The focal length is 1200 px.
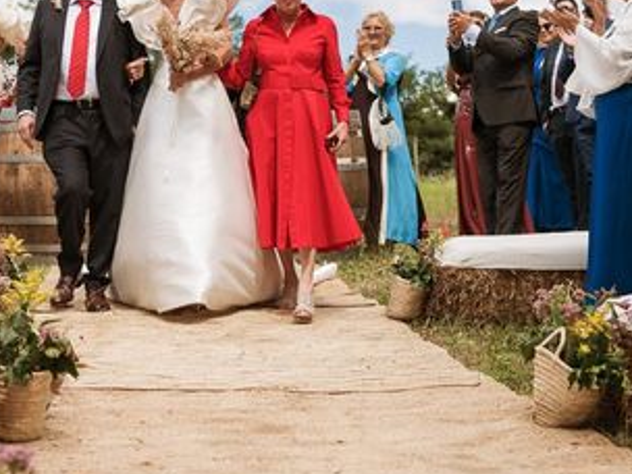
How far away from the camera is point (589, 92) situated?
522cm

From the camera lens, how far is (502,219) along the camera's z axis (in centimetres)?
785

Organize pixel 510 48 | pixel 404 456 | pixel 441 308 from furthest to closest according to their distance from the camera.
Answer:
pixel 510 48 > pixel 441 308 > pixel 404 456

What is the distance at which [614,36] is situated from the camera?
498 centimetres

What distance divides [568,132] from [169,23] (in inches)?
133

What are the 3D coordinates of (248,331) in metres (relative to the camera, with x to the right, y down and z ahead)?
(-0.33, 0.46, 5.91)

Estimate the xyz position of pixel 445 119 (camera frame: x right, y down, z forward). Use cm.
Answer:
(280, -254, 2583)

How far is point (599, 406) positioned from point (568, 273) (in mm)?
1948

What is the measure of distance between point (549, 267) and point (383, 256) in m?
3.51

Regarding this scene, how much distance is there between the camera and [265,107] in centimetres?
647

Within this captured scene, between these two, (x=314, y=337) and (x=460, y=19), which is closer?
(x=314, y=337)

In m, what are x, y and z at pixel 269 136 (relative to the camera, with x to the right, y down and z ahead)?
(-0.25, -0.54, 6.44)

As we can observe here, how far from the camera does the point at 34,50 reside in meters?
6.35

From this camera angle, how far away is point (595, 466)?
3461 mm

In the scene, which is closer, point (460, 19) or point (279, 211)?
point (279, 211)

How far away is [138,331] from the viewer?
5.90 metres

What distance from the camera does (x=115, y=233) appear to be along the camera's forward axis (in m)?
6.68

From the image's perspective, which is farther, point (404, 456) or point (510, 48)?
point (510, 48)

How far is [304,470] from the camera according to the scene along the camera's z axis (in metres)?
3.46

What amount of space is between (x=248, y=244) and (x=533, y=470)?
10.8ft

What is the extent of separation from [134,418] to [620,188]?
224 centimetres

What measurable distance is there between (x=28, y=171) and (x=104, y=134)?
215 cm

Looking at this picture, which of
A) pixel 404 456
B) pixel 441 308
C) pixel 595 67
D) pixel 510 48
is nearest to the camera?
pixel 404 456
